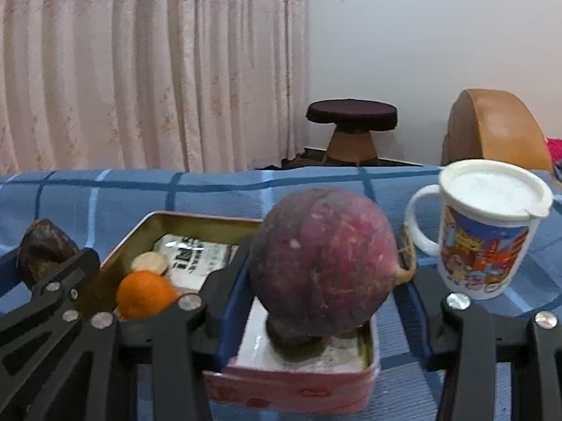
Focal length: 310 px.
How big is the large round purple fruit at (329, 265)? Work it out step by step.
Physical size ≈ 4.4 cm
Opposite edges: (265, 217), (381, 304)
Apparent size = sqrt((381 - 265)^2 + (304 - 217)^2) = 145 px
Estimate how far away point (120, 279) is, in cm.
20.0
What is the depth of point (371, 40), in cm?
228.6
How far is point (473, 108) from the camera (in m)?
1.141
